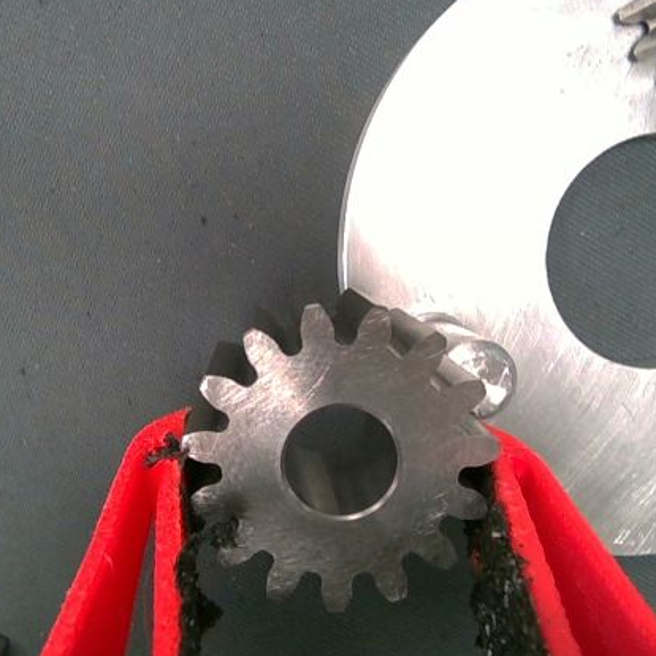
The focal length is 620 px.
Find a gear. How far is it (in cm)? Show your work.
Position in the image: (319, 485)
Edge pixels: (217, 375), (441, 522)
Size in the image = √((441 - 217)² + (522 - 375)²) = 268 px
Physical size ≈ 3.5 cm
Distance = focal length · physical size / size in the image = 620 · 3.5 / 268 = 8.1 cm
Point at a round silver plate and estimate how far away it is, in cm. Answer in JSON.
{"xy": [520, 86], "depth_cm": 13.0}
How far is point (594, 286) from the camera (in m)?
0.14
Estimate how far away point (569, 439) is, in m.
0.14
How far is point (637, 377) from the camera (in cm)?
13.9
